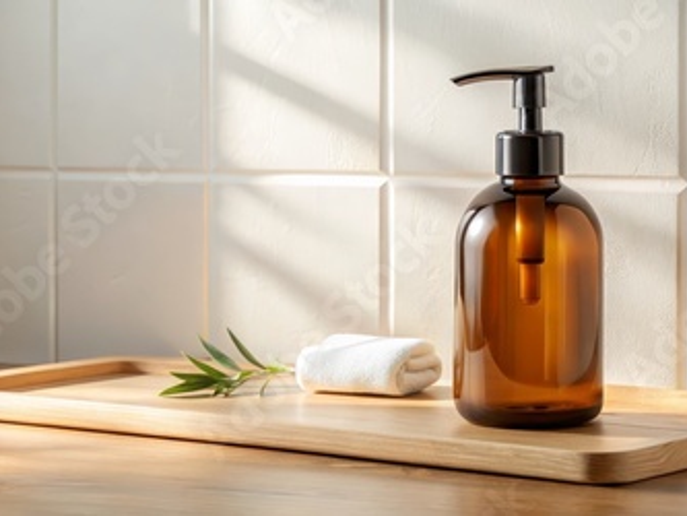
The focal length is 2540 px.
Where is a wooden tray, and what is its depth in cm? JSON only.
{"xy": [382, 420], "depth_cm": 127.6}
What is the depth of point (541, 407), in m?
1.238
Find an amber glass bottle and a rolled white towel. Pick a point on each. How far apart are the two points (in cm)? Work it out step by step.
Amber glass bottle: at (529, 281), depth ≈ 124.6 cm
Rolled white towel: at (368, 366), depth ≈ 135.1 cm
Difference across the image ≈ 9.1 cm
Depth difference = 135.1 − 124.6 = 10.5 cm
Straight-line distance = √(difference across the image² + depth difference²) = √(9.1² + 10.5²) = 13.9 cm
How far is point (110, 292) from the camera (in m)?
1.555
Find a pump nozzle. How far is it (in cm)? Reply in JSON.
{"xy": [527, 168], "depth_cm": 124.4}
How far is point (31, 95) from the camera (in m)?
1.576
